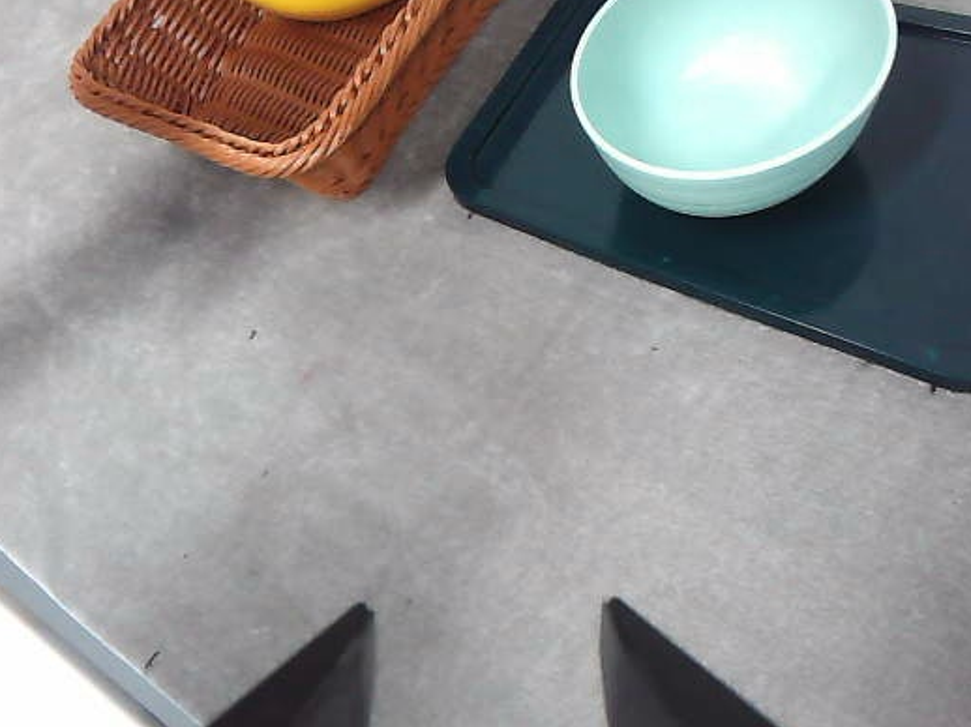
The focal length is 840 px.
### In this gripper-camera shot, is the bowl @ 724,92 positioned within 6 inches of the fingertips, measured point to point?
no

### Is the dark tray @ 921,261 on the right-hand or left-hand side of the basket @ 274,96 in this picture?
right

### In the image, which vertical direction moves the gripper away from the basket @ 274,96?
down

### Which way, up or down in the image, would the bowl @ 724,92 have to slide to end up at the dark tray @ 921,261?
down

